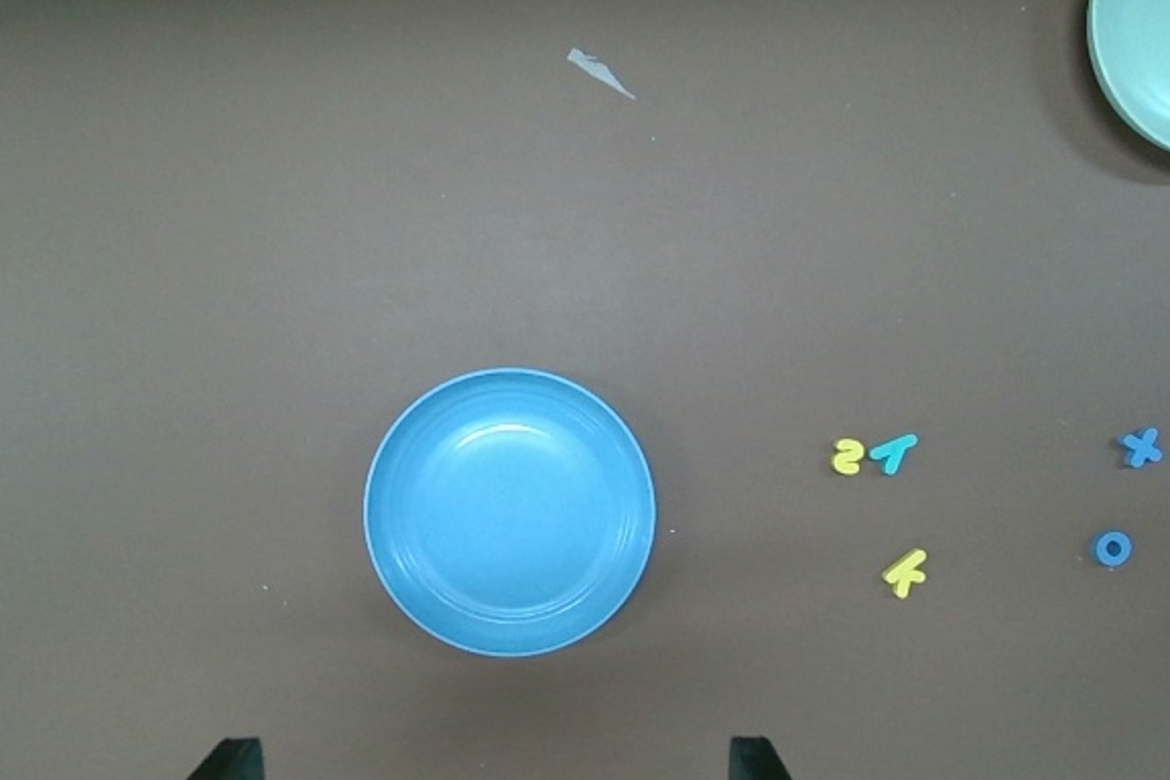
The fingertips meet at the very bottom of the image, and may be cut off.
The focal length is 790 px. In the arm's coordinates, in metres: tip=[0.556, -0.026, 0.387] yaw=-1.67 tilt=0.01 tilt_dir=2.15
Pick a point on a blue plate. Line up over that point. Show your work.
Blue plate: at (508, 518)
Where the gripper would land: (538, 495)
Offset right in the image ≈ -0.022 m
Offset up in the image ≈ -0.016 m
Image right, in the arm's axes = (cos(yaw), sin(yaw)) = (cos(-1.67), sin(-1.67)) = (-0.099, -0.995)
Image up, in the arm's axes = (-sin(yaw), cos(yaw)) = (0.995, -0.099)
Move = offset right × image right + offset up × image up = -0.022 × (-0.099, -0.995) + (-0.016) × (0.995, -0.099) = (-0.014, 0.023) m
New position = tip + move = (0.556, -0.026) + (-0.014, 0.023) = (0.542, -0.003) m
Length of the move = √((-0.014)² + 0.023²) = 0.027 m
Lined up before moving (within 0.02 m)? 0.027 ≥ 0.02, so no
